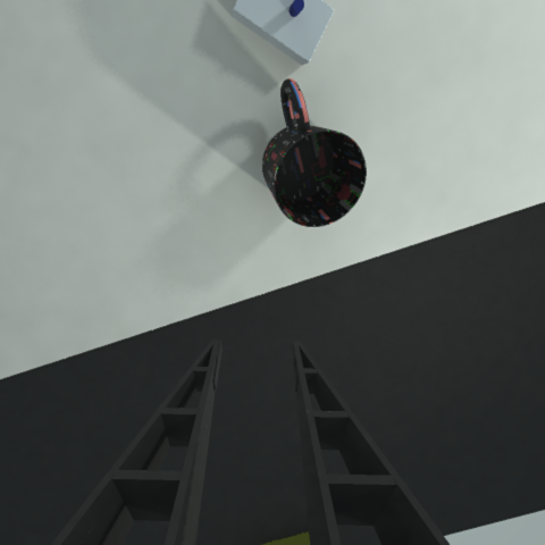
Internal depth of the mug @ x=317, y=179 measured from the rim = 7.4 cm
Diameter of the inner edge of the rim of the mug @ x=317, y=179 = 7.7 cm
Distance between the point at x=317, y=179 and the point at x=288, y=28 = 13.2 cm
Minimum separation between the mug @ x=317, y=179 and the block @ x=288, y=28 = 2.4 cm
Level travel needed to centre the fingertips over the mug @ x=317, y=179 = 7.4 cm
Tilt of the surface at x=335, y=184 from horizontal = 89°
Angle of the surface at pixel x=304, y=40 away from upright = 90°
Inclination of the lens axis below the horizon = 57°
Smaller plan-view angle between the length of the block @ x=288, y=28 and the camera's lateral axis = 29°
